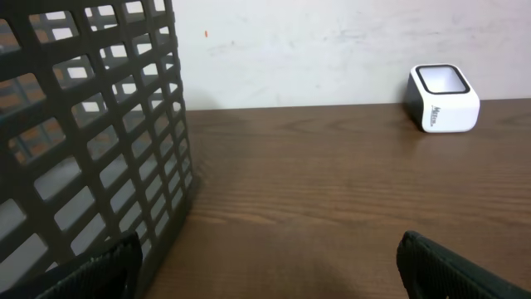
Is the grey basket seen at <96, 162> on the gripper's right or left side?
left
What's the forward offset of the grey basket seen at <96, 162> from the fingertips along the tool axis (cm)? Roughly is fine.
7
